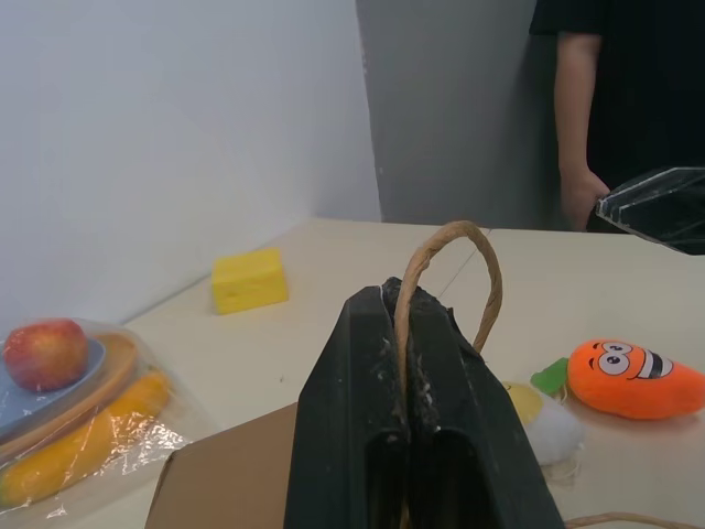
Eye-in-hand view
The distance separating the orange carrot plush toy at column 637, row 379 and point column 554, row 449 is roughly 9 cm.
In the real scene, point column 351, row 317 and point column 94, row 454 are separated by 40 cm, point to point.
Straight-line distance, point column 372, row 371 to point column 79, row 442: 41 cm.
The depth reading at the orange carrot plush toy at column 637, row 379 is 34 cm.
